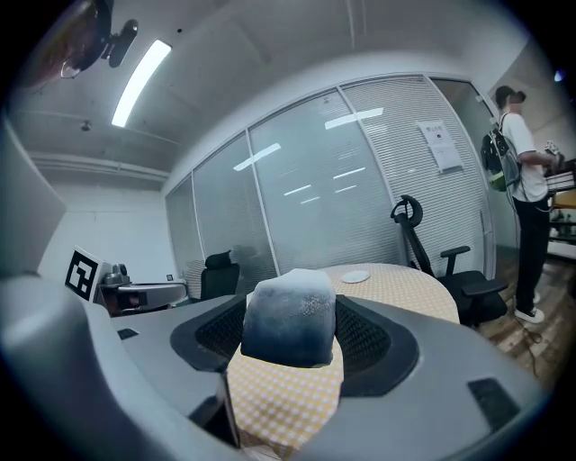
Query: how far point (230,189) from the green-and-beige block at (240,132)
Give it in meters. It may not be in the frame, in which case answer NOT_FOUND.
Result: NOT_FOUND
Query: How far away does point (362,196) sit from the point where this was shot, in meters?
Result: Roughly 0.968 meters from the viewpoint.
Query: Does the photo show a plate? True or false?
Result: true
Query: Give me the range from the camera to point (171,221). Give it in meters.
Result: Depth: 1.972 meters.
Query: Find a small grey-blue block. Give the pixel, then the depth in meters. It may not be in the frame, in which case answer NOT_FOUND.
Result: (290,317), 0.082 meters
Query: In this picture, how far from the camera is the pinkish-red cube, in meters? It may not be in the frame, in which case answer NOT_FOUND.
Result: NOT_FOUND
